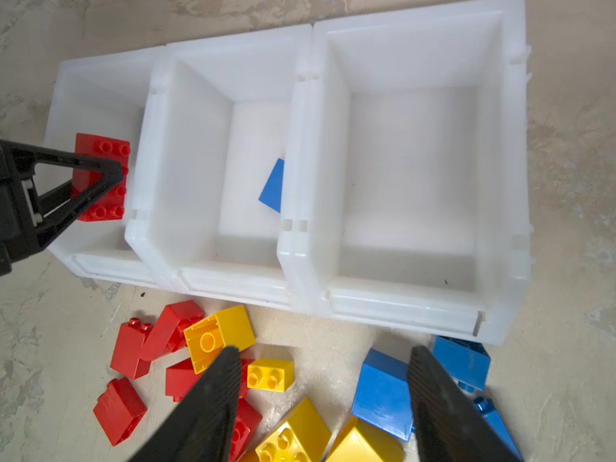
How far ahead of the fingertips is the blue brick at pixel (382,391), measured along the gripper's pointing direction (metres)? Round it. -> 0.06 m
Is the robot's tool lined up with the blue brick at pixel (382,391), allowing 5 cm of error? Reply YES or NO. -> NO
